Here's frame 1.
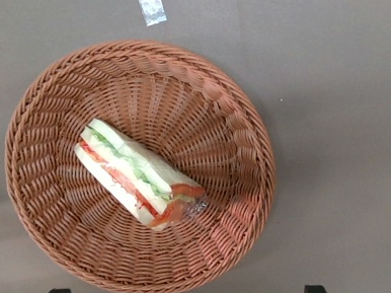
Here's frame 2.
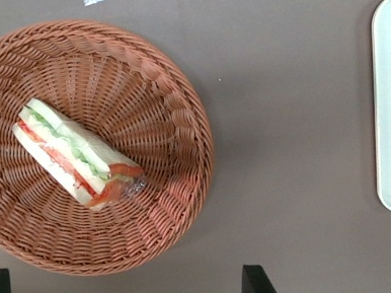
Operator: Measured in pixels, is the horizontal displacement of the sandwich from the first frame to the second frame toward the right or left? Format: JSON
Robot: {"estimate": "left"}
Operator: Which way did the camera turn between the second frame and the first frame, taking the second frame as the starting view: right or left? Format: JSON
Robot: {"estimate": "left"}
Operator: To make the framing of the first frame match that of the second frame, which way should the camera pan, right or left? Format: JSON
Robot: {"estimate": "right"}
